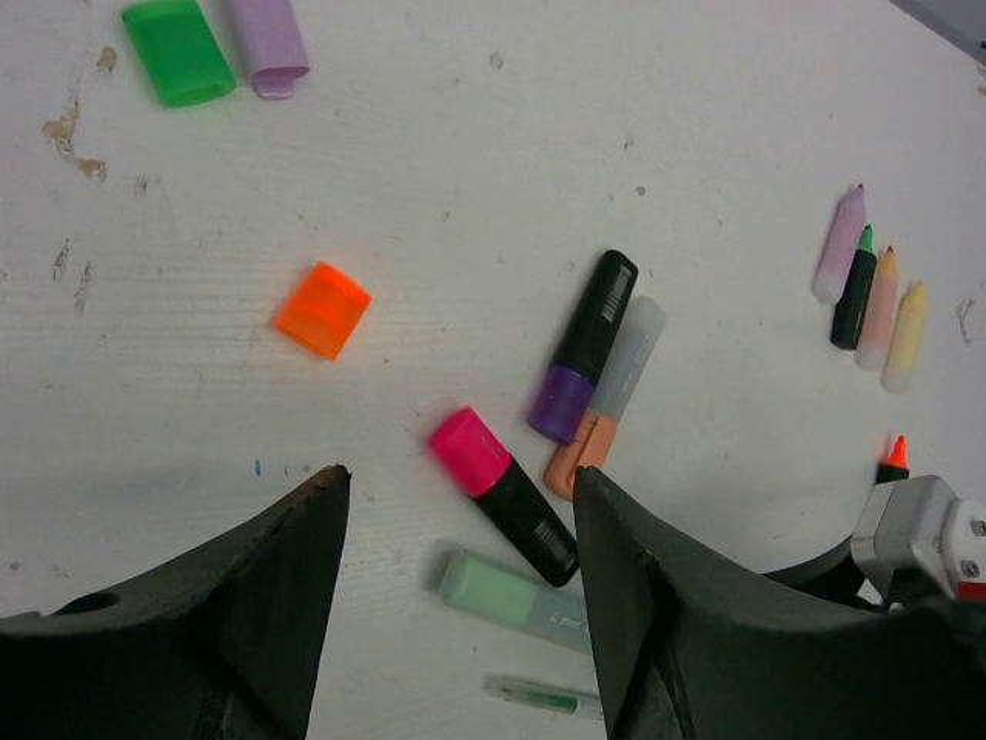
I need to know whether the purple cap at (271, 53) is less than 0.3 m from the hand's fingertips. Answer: Yes
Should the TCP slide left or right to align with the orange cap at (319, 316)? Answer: To bring the tool in line with the orange cap at (319, 316), nudge it left.
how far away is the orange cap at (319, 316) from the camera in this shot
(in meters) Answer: The distance from the camera to the orange cap at (319, 316) is 0.230 m.
